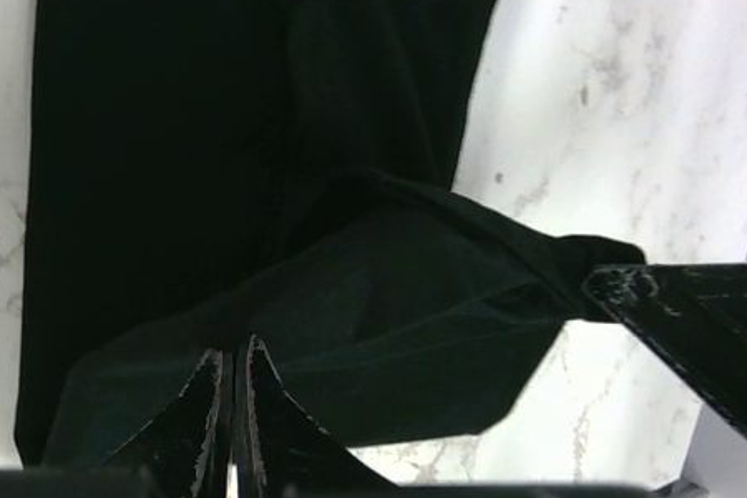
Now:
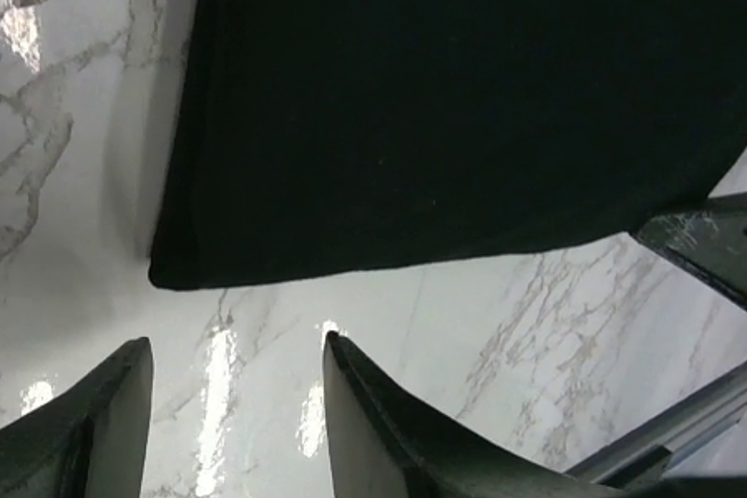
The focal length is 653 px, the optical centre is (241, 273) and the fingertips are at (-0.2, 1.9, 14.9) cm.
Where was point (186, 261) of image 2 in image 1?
[39, 431]
